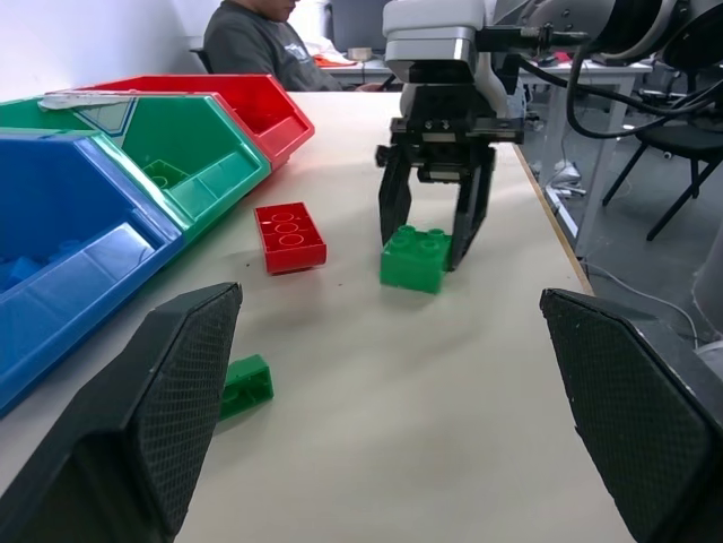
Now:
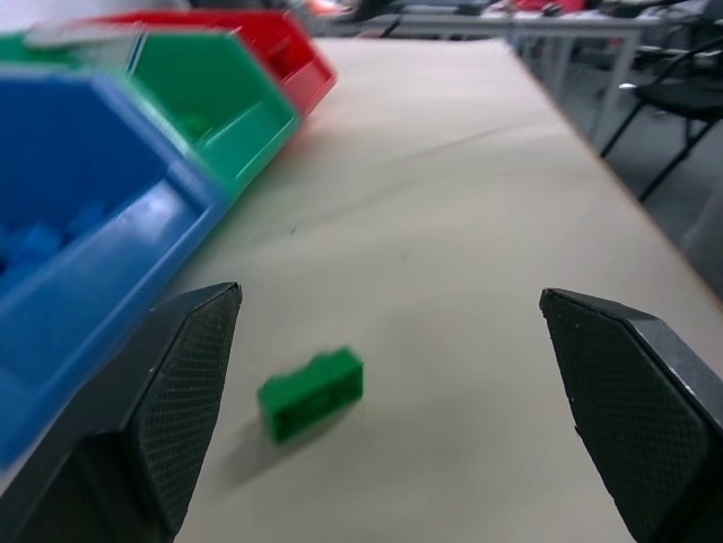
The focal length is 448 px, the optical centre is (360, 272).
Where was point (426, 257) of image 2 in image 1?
[361, 287]
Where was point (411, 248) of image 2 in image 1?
[350, 279]
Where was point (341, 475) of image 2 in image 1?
[242, 464]
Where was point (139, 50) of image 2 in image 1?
[132, 111]
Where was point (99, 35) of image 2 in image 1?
[100, 100]
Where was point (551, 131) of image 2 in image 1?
[508, 175]
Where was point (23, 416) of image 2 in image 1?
out of view
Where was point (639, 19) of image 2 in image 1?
[634, 67]
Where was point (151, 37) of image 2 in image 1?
[142, 101]
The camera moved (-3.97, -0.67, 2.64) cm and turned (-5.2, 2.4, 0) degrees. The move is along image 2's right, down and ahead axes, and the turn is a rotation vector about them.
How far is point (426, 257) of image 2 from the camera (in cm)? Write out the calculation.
In image 1: (361, 287)
Lens distortion: small
Without the rotation = (361, 287) rotated by (5.2, -2.4, 0) degrees = (342, 246)
Parallax in x = 342 − 426 = -84 px
Pixels from centre = 342 − 360 = -18 px
Depth = (focal length × move right − pixels from centre × move ahead) / parallax = (448 × (-3.97) − (-18) × 2.64) / (-84) = (-1778.56 − (-47.52)) / (-84) = -1731.04 / (-84) = 20.6 cm
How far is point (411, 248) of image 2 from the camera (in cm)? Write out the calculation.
In image 1: (350, 279)
Lens distortion: small
Without the rotation = (350, 279) rotated by (5.2, -2.4, 0) degrees = (331, 238)
Parallax in x = 331 − 411 = -80 px
Pixels from centre = 331 − 360 = -29 px
Depth = (focal length × move right − pixels from centre × move ahead) / parallax = (448 × (-3.97) − (-29) × 2.64) / (-80) = (-1778.56 − (-76.56)) / (-80) = -1702 / (-80) = 21.3 cm
